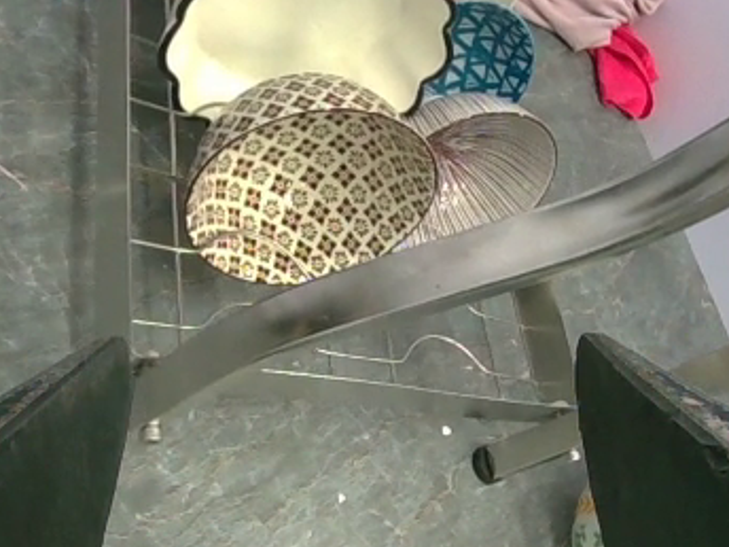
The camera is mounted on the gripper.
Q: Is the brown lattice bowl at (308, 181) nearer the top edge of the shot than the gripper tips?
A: yes
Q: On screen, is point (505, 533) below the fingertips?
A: yes
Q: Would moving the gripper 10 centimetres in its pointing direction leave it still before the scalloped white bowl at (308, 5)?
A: yes
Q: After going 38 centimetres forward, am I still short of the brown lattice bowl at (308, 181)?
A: no
